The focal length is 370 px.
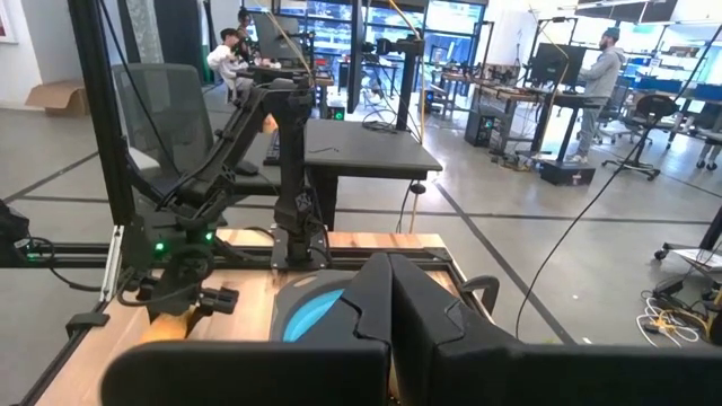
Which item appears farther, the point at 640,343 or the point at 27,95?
the point at 27,95

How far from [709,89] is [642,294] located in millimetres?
4024

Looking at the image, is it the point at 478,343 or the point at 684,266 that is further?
the point at 684,266

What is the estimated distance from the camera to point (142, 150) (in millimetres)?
1774

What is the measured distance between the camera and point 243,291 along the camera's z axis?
0.754m

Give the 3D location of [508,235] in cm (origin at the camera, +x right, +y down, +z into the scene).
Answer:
(124.8, 24.4, 301.8)

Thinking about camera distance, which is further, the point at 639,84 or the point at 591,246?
the point at 639,84

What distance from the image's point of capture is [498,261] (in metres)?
2.637

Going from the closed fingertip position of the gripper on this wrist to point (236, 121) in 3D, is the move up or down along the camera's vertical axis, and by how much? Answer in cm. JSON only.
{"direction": "up", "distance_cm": 15.9}

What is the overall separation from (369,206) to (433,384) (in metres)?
3.186

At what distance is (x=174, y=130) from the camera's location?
1.983m

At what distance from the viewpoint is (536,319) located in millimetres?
2092

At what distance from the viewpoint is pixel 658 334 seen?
2.034 meters

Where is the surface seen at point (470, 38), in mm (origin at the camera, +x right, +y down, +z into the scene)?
(1657, -2437, 5308)

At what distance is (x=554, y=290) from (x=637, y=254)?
1.125m

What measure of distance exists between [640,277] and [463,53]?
4011mm

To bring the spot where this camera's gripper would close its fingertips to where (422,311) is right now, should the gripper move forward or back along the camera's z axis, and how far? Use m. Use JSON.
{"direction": "back", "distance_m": 0.039}

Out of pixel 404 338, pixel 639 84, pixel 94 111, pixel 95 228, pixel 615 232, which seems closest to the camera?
pixel 404 338

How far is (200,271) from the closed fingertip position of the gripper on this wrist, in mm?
533

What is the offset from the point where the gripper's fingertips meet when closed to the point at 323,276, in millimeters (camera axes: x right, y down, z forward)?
(-53, 69, 340)

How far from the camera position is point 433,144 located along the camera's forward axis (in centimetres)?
532.3

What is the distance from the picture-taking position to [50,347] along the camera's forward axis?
4.970 ft

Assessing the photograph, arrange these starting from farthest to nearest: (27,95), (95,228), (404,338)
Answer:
(27,95) > (95,228) > (404,338)

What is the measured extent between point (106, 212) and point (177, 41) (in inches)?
139.37

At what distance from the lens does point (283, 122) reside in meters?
0.697

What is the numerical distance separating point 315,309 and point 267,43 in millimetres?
3567

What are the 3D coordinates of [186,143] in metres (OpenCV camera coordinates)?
(-0.965, -0.350, 2.055)
